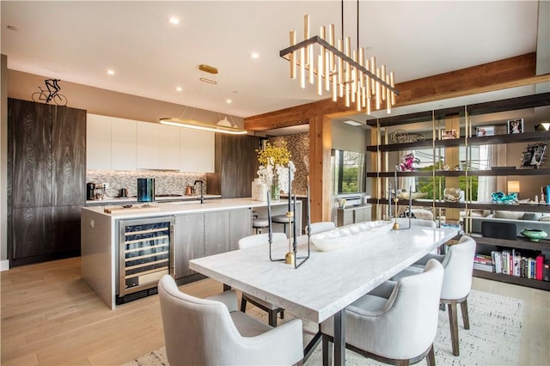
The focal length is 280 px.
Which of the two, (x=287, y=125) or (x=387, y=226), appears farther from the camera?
(x=287, y=125)

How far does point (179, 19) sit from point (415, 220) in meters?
3.29

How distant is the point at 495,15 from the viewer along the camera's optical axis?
8.54 ft

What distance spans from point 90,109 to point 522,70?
6214 millimetres

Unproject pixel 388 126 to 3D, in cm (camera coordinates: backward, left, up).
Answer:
(-465, -186, 92)

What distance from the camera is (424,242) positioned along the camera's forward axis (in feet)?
7.15

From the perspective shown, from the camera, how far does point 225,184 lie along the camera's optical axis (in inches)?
249

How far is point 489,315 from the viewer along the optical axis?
2.60 m

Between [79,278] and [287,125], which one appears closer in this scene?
[79,278]

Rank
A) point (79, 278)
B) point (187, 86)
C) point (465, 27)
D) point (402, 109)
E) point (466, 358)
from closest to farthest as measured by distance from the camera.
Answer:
point (466, 358) < point (465, 27) < point (79, 278) < point (187, 86) < point (402, 109)

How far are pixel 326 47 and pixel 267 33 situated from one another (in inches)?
60.0

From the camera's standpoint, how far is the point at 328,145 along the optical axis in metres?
5.35

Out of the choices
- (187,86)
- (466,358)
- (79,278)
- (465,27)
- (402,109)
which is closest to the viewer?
(466,358)

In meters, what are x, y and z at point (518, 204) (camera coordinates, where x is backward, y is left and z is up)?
(-3.53, -3.04, -0.26)

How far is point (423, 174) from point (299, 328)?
143 inches

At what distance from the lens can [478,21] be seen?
270 cm

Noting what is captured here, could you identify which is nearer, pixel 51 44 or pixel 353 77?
pixel 353 77

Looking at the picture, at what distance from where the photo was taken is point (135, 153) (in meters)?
5.04

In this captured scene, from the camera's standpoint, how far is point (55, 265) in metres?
4.06

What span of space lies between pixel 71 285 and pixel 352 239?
10.7ft

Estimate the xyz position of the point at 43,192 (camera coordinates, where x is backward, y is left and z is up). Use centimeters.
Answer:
(-414, 338, -14)

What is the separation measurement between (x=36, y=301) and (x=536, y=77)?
6.03 metres

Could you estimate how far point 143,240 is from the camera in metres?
2.95
